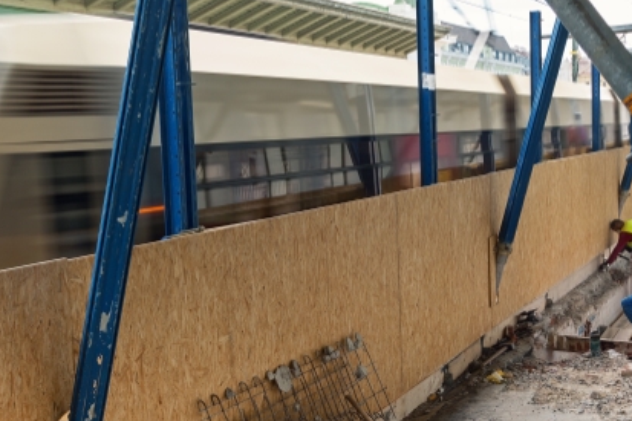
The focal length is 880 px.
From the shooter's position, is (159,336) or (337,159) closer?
(159,336)

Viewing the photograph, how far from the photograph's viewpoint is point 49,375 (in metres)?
4.34

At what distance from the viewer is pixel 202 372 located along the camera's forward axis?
5.46 m

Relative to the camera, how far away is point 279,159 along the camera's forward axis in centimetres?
737

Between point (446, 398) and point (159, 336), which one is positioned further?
point (446, 398)

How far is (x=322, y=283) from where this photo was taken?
22.2 ft

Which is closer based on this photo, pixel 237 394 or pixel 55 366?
pixel 55 366

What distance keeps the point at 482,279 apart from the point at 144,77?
653 cm

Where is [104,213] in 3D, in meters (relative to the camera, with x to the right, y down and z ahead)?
(-1.00, 0.02, 4.20)

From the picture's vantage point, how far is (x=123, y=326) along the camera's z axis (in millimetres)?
4773

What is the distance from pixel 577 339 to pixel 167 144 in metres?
6.43

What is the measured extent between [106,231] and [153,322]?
40.0 inches

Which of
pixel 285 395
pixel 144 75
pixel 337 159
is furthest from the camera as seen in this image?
pixel 337 159

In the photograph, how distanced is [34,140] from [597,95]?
13.7 meters

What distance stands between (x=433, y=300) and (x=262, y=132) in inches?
108

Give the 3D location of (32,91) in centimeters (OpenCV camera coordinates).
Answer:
(-158, -66, 503)

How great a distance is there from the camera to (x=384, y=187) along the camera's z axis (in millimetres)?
9406

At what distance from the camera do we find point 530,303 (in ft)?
39.2

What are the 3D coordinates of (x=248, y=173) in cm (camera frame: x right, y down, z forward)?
(-52, -28, 691)

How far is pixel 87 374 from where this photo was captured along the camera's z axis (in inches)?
163

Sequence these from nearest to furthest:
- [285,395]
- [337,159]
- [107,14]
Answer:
[285,395], [337,159], [107,14]

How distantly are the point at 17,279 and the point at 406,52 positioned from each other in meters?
14.8

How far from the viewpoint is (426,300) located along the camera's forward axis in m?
8.56
